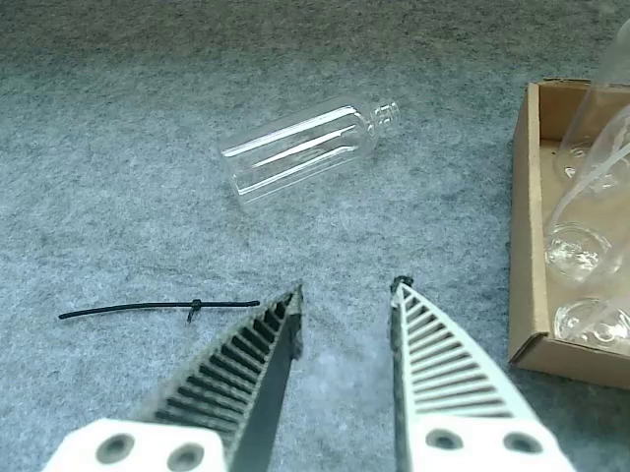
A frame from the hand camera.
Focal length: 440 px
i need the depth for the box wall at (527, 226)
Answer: 20.6 cm or so.
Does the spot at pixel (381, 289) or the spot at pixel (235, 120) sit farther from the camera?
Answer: The spot at pixel (235, 120), it's more distant.
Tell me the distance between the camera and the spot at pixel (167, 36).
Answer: About 37.5 cm from the camera.
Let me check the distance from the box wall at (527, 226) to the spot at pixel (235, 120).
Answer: Approximately 20.2 cm.
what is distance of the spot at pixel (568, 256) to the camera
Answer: The spot at pixel (568, 256) sits about 22.8 cm away.
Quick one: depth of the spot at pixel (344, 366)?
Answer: It's 21.2 cm away.
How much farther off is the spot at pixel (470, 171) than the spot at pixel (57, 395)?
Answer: Estimated 4.9 cm.
